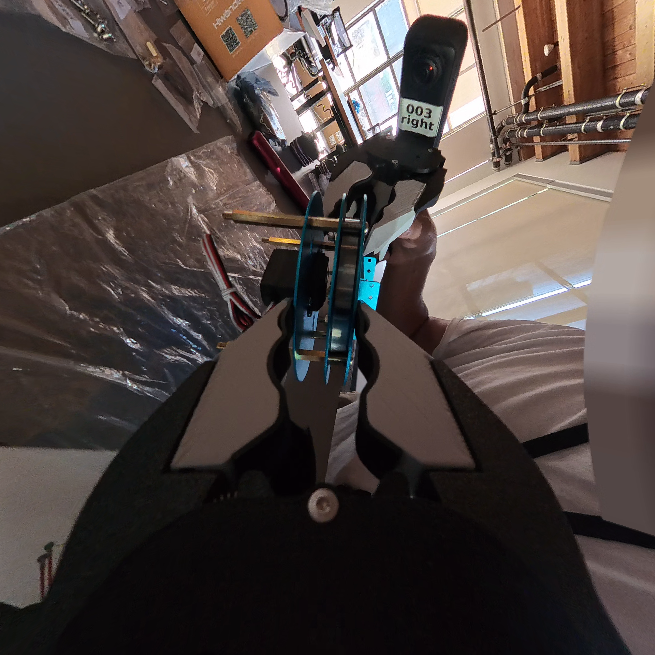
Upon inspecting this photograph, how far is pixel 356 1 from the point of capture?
177.08 inches

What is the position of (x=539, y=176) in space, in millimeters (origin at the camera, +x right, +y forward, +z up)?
(3089, 4003, 2194)

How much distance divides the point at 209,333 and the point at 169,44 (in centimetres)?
26.7

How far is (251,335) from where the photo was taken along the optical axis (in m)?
0.104

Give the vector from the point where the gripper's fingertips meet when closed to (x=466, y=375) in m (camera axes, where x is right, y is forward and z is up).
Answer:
(0.167, 0.178, -0.072)

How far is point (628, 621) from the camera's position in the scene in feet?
0.517

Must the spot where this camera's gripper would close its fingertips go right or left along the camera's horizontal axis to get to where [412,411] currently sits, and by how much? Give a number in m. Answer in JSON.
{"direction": "right", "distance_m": 0.023}

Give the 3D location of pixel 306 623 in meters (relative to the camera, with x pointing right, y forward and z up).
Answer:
(-0.003, 0.039, -0.042)

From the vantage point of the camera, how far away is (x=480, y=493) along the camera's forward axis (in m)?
0.057

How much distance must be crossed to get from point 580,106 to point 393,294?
4365 millimetres

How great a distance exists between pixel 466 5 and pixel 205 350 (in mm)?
6707

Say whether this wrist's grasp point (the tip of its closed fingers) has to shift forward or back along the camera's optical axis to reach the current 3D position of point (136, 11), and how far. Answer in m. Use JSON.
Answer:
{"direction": "forward", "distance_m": 0.072}

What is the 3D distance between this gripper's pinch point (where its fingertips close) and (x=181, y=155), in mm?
178

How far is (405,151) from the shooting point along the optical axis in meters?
0.260

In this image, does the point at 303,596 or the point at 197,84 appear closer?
the point at 303,596

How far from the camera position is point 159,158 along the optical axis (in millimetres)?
195

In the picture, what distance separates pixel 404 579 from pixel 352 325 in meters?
0.099

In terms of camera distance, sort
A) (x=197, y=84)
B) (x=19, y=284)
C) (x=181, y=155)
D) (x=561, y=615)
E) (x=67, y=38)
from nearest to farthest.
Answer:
(x=561, y=615) → (x=19, y=284) → (x=67, y=38) → (x=181, y=155) → (x=197, y=84)

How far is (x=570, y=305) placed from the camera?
78.23 inches

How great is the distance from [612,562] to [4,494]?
0.315 metres

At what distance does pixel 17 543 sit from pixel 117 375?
61 mm

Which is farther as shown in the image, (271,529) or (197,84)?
(197,84)

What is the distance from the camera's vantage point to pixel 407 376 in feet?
0.283

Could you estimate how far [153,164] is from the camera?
0.189 meters

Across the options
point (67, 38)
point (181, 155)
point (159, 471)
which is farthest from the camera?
point (181, 155)

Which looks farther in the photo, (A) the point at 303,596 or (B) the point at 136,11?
(B) the point at 136,11

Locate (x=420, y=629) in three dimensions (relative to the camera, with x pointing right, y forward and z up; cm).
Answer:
(1.3, 3.8, -4.2)
